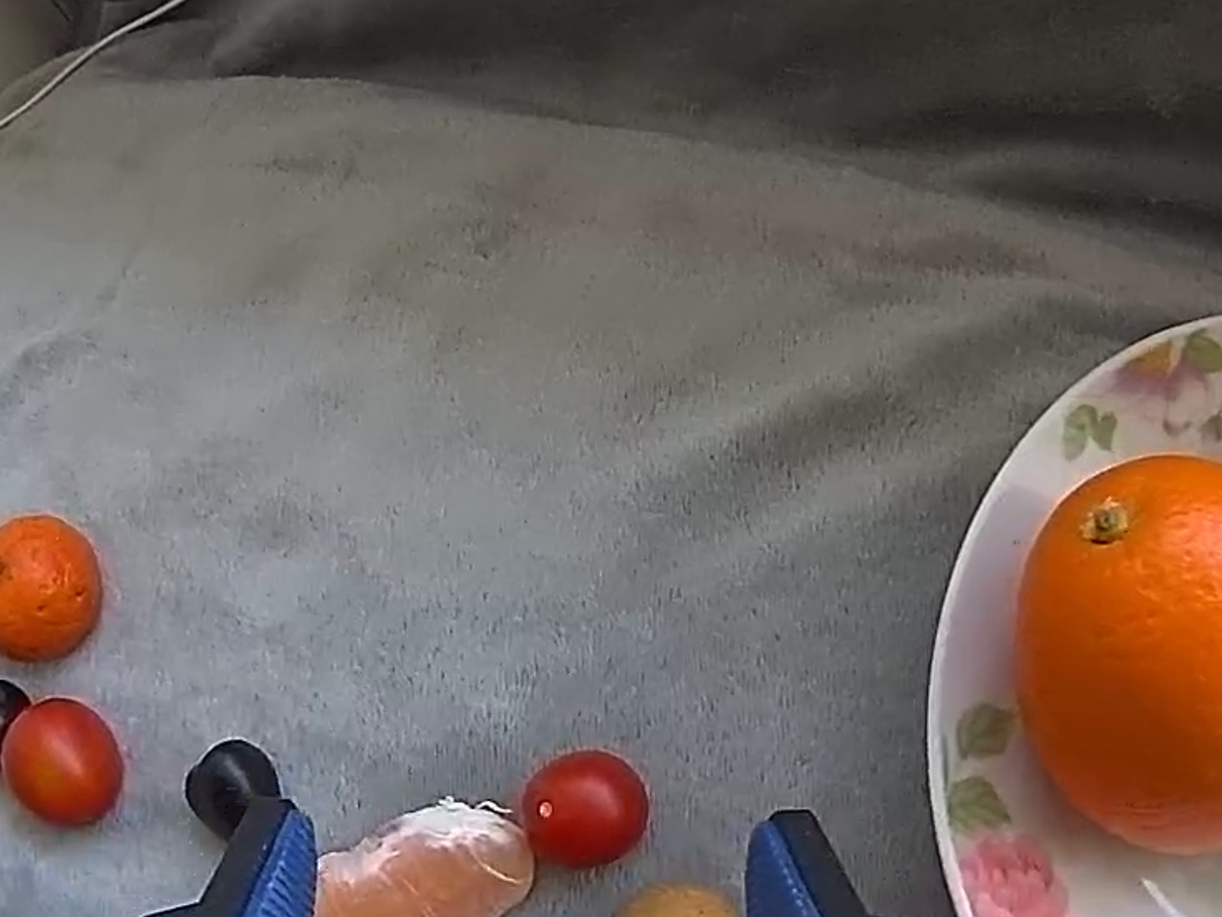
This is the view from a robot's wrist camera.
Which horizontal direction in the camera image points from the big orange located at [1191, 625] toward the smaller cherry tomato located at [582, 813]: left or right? left
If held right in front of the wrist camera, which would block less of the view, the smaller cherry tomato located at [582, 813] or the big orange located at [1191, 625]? the smaller cherry tomato
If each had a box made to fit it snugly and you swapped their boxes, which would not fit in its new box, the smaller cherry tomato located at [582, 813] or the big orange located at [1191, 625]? the big orange
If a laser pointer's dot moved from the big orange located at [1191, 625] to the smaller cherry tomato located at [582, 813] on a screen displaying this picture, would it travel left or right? left
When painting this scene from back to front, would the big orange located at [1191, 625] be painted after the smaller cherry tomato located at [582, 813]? yes
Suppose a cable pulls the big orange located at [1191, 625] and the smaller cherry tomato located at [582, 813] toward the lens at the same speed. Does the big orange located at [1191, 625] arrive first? yes
